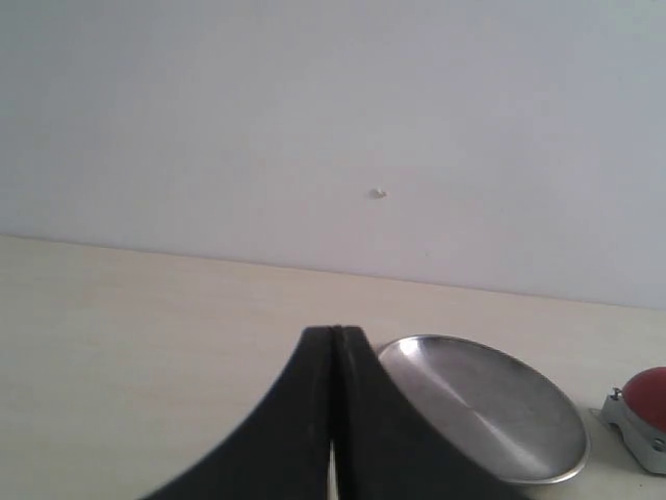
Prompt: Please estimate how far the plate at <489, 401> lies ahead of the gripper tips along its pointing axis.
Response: Approximately 0.305 meters.

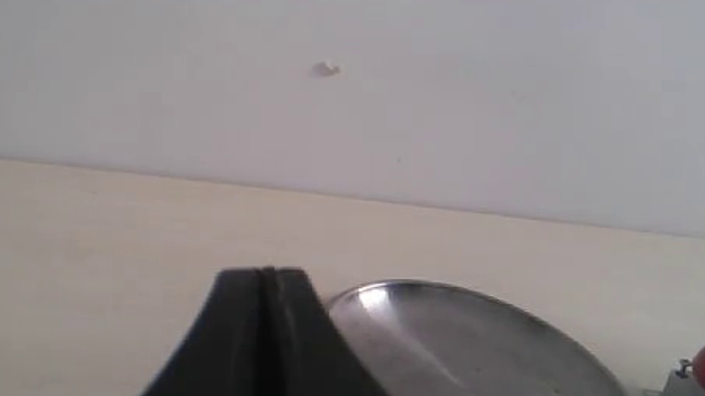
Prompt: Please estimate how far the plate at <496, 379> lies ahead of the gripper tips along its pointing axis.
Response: Approximately 0.307 meters.

